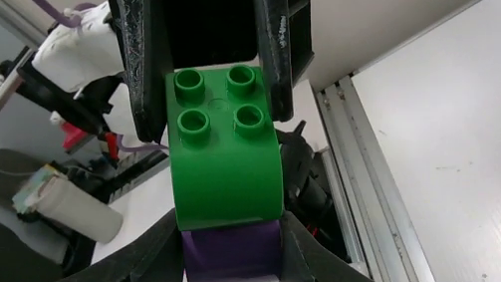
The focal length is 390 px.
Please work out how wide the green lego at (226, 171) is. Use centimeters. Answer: 3.0 cm
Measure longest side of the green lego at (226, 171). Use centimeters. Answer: 5.0 cm
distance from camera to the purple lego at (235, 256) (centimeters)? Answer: 12.9 cm
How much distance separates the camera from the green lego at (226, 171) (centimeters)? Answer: 10.9 cm
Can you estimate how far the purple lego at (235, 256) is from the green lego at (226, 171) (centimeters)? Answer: 3.4 cm
